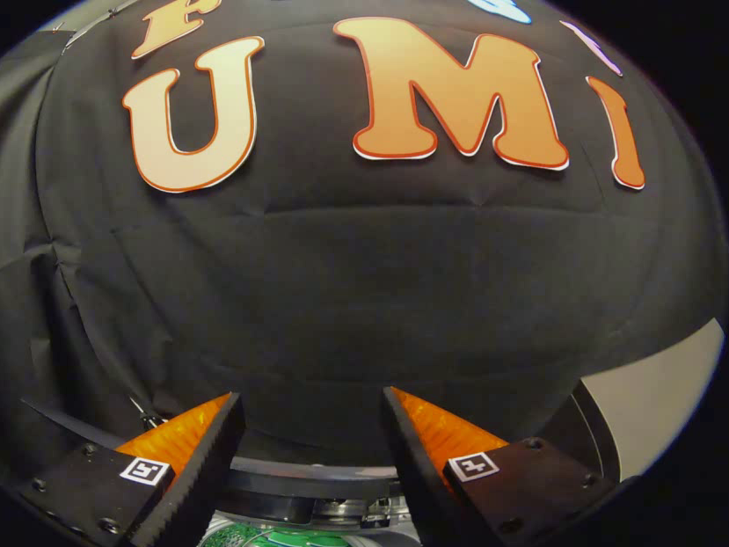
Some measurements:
What's the distance from my viewpoint to the spot at (307, 274)? Answer in a sentence.
From where the picture was taken, the spot at (307, 274) is about 19.0 in away.

How far from point (142, 455) is point (115, 160)? Tell me briefly.
Going straight from point (115, 160) to point (142, 455) covers 26.3 in.

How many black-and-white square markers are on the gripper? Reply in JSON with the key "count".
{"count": 2}

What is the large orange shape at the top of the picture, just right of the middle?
It is a cut-out letter M.

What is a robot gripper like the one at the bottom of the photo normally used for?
Grasping and holding objects

Not the pixel distance, the real one: how far is point (313, 407) from the spot at (307, 274)? Answer in a sentence.
The direct distance between point (313, 407) and the spot at (307, 274) works out to 14.8 in.

the depth at point (313, 407)? Answer in a sentence.
From where the picture was taken, point (313, 407) is about 23.3 in away.

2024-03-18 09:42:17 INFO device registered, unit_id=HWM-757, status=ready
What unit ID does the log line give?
The unit ID in the log line is HWM-757.

